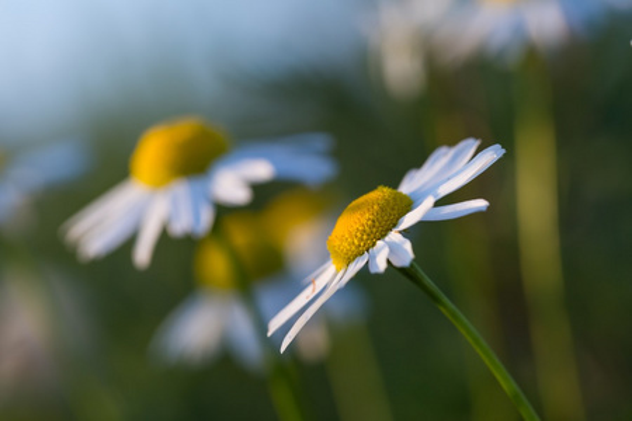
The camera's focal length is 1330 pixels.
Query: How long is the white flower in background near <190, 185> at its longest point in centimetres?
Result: Roughly 2.5 cm.
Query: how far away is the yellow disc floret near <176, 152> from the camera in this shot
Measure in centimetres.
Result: Roughly 12.0 cm.
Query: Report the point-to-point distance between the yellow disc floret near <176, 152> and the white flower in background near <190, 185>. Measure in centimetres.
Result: Roughly 0.4 cm.
